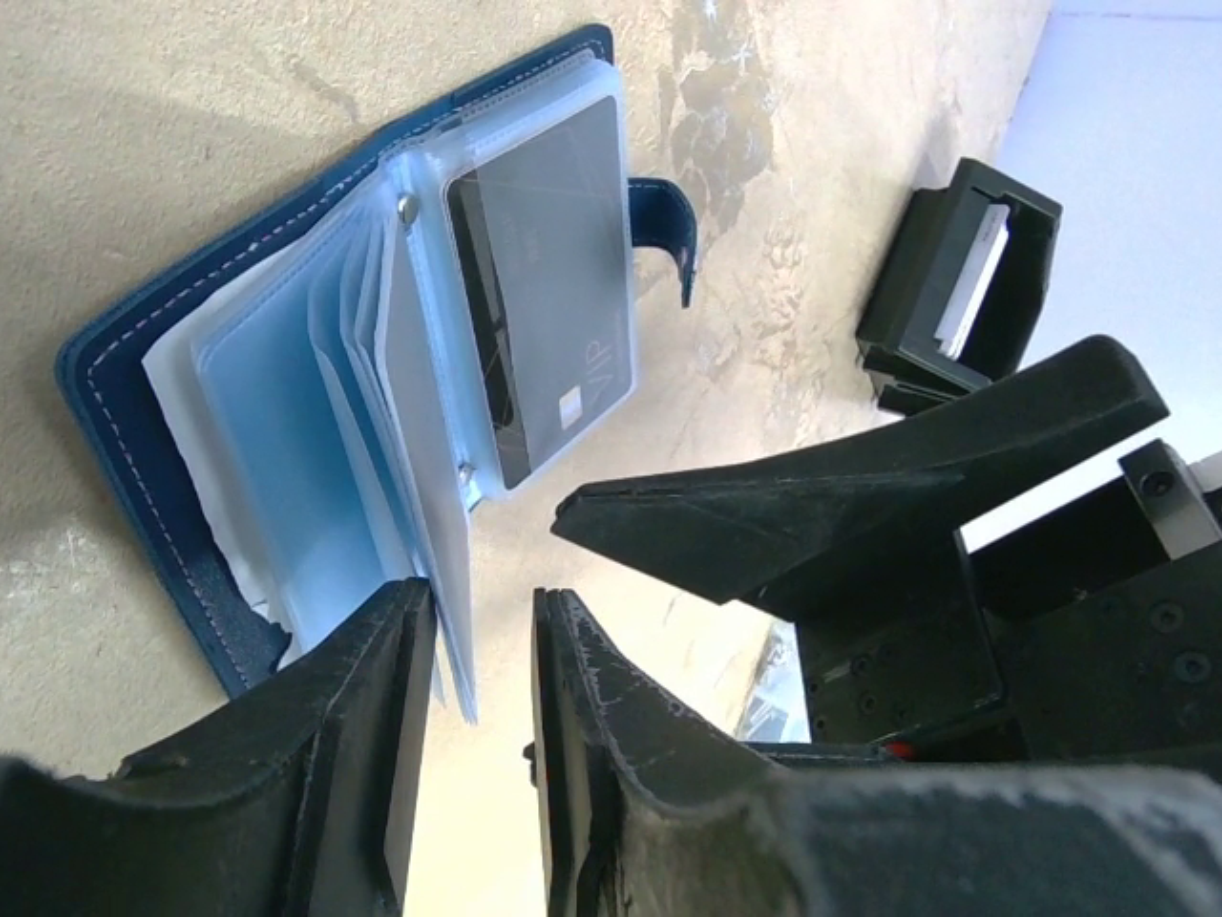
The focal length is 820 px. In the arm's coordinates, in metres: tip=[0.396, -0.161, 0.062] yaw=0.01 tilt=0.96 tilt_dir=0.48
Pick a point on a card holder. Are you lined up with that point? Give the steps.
Card holder: pixel (266, 554)
Where the gripper would land if lowered vertically: (327, 525)
Offset right in the image ≈ -0.014 m
Offset up in the image ≈ -0.001 m
Image right, in the arm's axes = (cos(yaw), sin(yaw)) = (cos(0.01), sin(0.01)) = (1.000, 0.010)
Image up, in the arm's axes = (-sin(yaw), cos(yaw)) = (-0.010, 1.000)
Move = offset right · image right + offset up · image up = -0.014 · (1.000, 0.010) + (-0.001) · (-0.010, 1.000) = (-0.014, -0.001) m
New position = tip + move = (0.396, -0.161) + (-0.014, -0.001) = (0.382, -0.162) m
Distance to move = √((-0.014)² + (-0.001)²) = 0.014 m
Lined up (within 0.02 m)? 0.014 < 0.02, so yes
